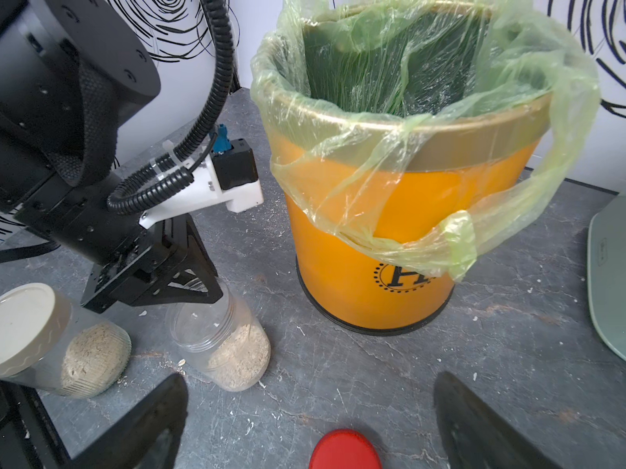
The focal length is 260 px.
fingertip-to-wider jar located at [35, 341] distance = 290 millimeters
